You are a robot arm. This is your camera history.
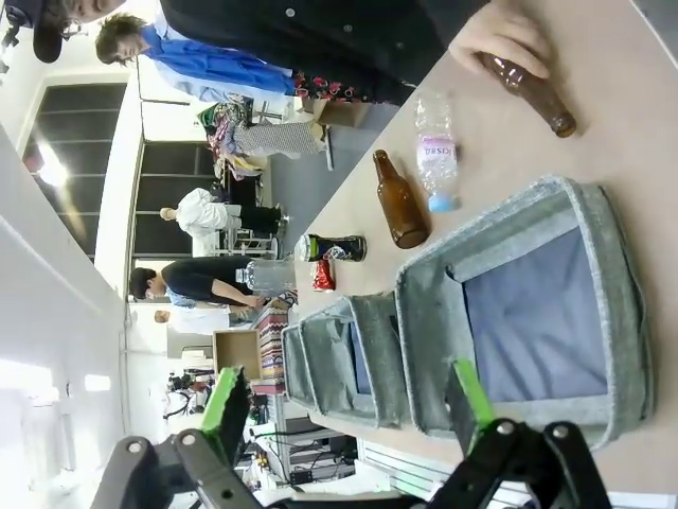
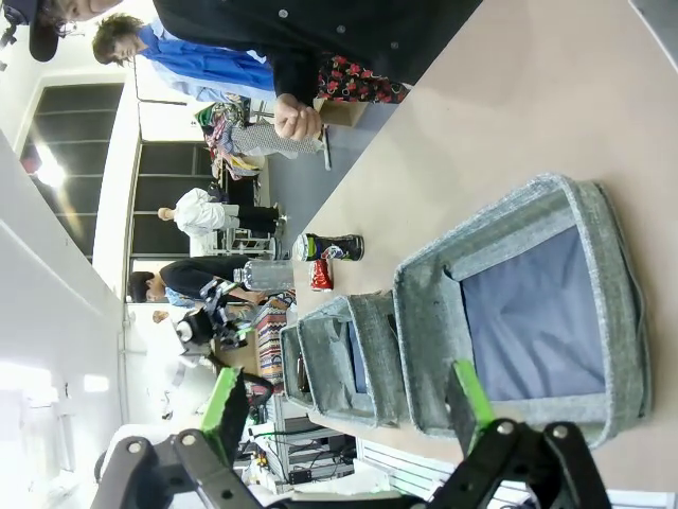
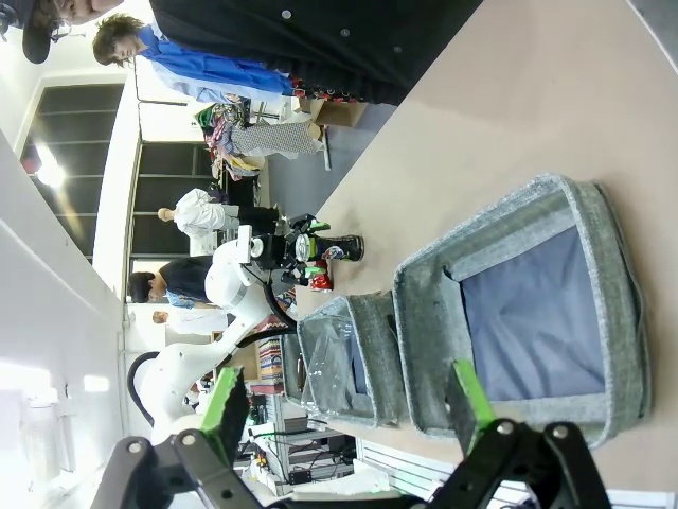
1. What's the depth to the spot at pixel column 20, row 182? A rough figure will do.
I'd say 7 feet.
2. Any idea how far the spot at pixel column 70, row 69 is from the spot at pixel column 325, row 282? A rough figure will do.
~24 feet
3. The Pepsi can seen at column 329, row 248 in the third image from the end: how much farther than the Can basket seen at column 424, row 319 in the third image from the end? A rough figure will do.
It's 1 foot deeper.
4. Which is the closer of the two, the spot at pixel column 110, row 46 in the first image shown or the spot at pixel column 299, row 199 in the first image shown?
The spot at pixel column 110, row 46 in the first image shown is closest.
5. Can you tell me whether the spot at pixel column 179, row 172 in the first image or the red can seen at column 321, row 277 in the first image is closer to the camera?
It's the red can seen at column 321, row 277 in the first image.
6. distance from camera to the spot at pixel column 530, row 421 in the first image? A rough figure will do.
It's roughly 1 foot from the lens.
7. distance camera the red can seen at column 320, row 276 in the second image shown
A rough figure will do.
About 3 feet from the camera.
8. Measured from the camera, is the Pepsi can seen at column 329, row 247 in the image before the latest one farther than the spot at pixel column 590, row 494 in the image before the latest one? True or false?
true
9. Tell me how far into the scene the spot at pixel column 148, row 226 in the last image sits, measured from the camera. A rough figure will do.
Roughly 20 feet from the viewpoint.
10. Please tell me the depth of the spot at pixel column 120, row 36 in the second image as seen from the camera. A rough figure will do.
Around 4 feet.
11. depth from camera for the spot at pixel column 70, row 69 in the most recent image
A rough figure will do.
It's roughly 17 feet from the lens.
